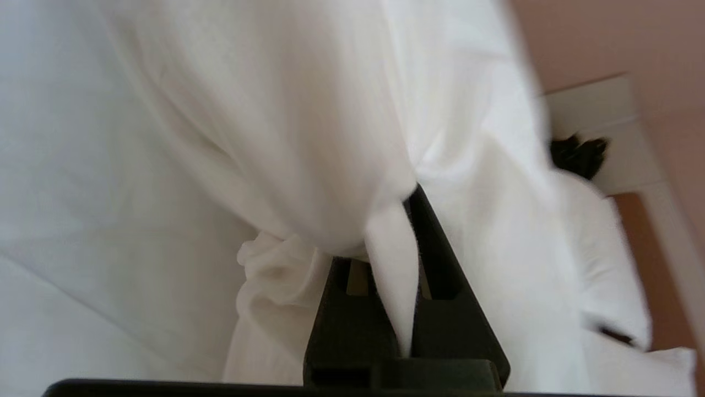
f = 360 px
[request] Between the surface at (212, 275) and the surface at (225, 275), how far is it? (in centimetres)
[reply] 1.1 centimetres
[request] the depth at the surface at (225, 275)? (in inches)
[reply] 11.9 inches
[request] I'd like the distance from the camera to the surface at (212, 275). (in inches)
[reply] 11.6 inches
